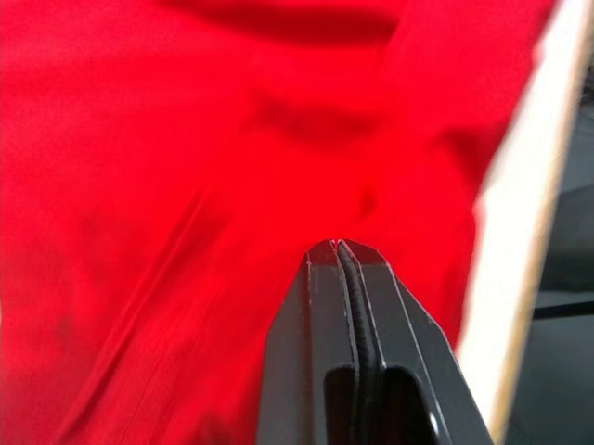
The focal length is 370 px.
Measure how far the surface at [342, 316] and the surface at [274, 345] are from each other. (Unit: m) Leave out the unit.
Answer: 0.013
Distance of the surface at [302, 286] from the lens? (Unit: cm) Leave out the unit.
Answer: 7.2
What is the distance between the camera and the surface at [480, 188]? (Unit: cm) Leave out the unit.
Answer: 12.7
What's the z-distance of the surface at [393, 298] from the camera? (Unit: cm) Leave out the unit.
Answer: 6.7
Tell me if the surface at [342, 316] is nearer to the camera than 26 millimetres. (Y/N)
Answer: N
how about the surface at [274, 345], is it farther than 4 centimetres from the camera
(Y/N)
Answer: Y
